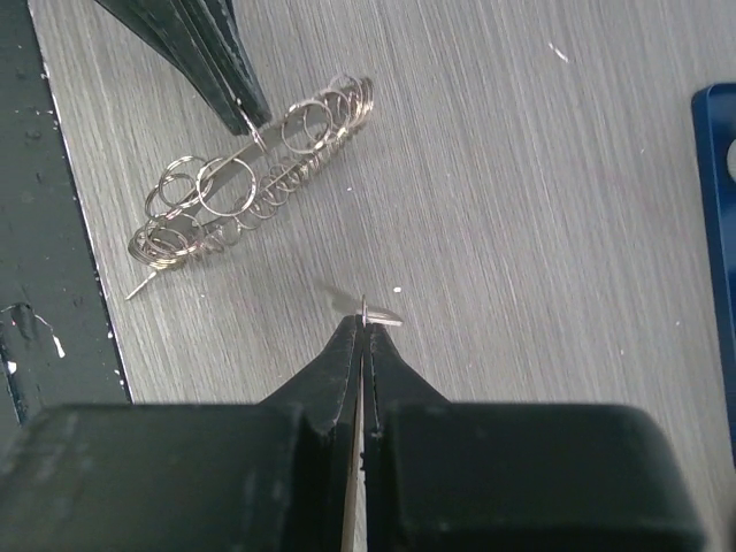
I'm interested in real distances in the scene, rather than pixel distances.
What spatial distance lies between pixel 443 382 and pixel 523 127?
21.1 centimetres

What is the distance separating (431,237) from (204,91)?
0.221 metres

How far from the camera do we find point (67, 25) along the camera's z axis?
28.0 centimetres

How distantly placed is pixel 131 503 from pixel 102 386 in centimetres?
29.9

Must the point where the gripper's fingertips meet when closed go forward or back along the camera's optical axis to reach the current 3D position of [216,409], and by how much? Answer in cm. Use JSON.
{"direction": "back", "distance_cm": 11.6}

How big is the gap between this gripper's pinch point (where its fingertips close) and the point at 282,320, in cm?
17.0

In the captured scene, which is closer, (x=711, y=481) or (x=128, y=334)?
(x=128, y=334)

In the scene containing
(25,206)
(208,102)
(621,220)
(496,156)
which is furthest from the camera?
(621,220)

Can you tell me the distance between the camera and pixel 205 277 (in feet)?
0.976

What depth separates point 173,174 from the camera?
29.3cm

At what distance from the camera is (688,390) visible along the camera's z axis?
392mm

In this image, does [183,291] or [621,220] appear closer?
[183,291]

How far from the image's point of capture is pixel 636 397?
1.243 ft

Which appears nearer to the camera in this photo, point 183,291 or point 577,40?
point 183,291

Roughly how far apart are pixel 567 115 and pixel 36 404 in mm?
434

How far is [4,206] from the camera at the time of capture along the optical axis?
26.9 centimetres

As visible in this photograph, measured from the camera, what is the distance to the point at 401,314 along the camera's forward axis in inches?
13.02

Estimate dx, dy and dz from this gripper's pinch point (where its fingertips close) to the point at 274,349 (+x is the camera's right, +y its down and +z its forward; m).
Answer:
(-0.062, 0.032, 0.158)

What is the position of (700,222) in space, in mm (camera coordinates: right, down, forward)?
(298, -48, 401)

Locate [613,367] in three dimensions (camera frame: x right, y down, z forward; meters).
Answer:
(0.204, 0.077, 0.374)

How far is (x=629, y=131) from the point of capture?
38.4 centimetres

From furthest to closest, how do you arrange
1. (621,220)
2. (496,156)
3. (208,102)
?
(621,220), (496,156), (208,102)

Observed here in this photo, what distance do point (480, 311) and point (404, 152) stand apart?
5.23 inches

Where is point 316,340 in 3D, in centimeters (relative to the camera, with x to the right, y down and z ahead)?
(-3.7, 4.6, 31.5)

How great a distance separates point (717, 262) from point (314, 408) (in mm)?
450

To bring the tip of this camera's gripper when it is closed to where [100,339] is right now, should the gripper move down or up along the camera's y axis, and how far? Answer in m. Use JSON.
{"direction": "down", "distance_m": 0.023}

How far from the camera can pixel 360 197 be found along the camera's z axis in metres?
0.325
